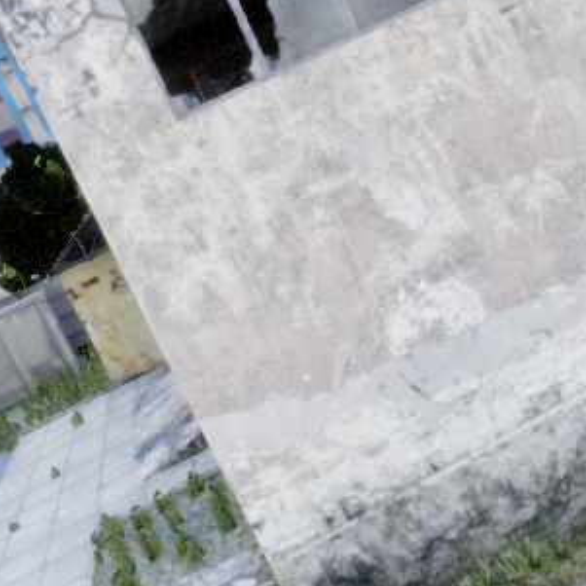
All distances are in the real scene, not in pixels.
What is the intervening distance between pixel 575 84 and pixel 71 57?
184 inches

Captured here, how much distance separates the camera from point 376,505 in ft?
20.3

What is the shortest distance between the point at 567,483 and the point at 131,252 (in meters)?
4.88

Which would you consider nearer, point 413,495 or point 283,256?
point 283,256

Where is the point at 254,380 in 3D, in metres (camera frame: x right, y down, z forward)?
(-0.38, 0.78, 5.69)

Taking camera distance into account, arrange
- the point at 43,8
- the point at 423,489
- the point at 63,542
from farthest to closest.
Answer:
the point at 63,542 > the point at 423,489 > the point at 43,8

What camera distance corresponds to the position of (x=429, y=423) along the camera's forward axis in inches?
245

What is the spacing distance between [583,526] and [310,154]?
4664 mm

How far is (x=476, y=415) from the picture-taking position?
20.8 feet

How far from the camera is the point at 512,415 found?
6.44 m

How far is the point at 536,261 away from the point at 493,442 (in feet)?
5.91

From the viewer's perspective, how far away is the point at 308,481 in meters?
5.96

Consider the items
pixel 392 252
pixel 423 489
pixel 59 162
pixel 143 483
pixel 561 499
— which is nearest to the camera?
pixel 392 252

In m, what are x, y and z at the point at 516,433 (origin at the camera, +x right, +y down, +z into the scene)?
(2.14, 1.35, 6.48)

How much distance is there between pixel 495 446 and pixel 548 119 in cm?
317

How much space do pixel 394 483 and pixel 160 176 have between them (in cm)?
363

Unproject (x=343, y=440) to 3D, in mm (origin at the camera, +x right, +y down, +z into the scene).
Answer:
(440, 1366, 6002)

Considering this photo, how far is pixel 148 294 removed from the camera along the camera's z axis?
5.34 meters

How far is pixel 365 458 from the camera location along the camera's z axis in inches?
239

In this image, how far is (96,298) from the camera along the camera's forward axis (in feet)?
58.4

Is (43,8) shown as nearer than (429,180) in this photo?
Yes

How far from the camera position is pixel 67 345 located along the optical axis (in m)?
25.1
